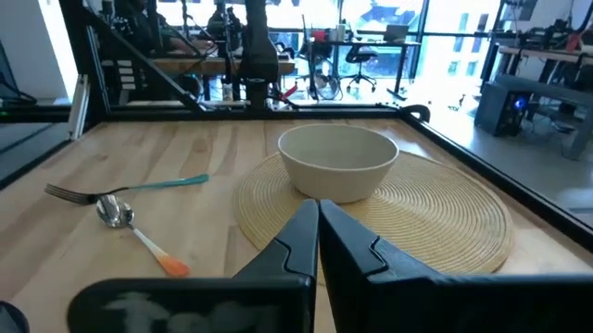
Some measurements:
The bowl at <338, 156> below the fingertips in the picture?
No
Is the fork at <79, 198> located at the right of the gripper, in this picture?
No
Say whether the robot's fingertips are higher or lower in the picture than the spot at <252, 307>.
Higher
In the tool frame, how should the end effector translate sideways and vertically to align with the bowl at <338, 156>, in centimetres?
6 cm to the right and 11 cm down
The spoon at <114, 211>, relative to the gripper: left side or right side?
Left
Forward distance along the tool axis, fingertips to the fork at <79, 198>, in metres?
0.26 m
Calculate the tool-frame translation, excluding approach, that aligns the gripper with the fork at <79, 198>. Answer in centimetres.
30 cm to the left and 13 cm down
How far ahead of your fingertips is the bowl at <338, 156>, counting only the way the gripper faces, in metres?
0.38 m
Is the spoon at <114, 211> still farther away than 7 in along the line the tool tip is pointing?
Yes
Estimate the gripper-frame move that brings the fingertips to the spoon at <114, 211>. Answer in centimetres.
23 cm to the left, 12 cm down and 22 cm forward
